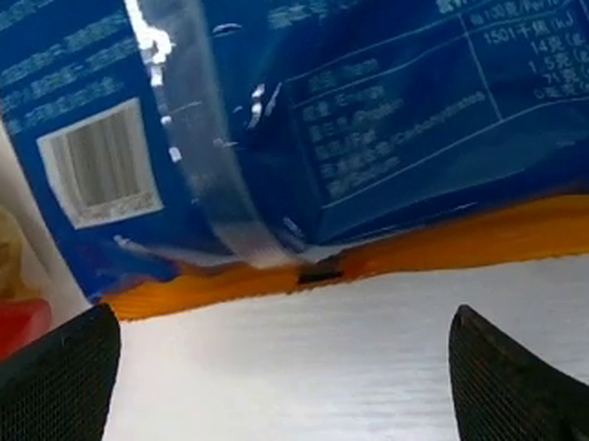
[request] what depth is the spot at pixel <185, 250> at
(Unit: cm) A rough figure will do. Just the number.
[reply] 15
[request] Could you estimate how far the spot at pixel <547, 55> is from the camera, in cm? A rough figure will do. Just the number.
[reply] 11
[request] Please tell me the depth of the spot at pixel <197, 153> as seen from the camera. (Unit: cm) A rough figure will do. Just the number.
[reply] 13
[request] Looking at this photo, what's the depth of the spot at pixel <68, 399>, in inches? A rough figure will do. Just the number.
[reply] 5
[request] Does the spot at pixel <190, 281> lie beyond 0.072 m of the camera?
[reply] yes
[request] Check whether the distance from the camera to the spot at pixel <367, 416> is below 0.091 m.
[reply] no
